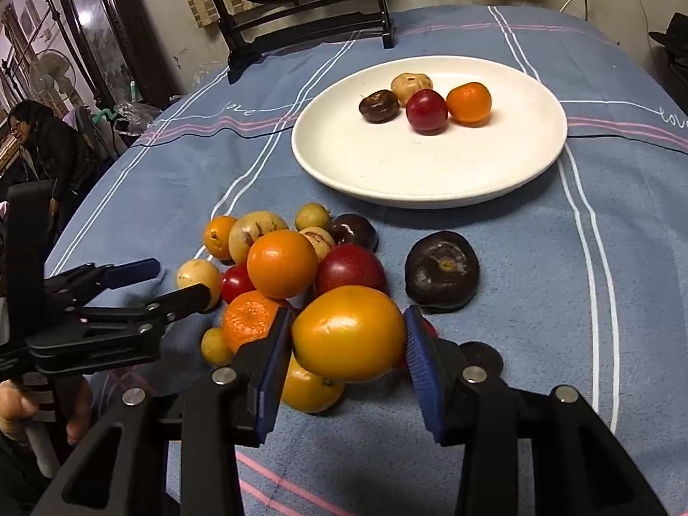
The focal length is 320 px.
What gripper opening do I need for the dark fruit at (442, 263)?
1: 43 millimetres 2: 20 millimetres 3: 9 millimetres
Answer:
1
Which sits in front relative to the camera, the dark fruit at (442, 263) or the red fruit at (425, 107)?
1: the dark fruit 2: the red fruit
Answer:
1
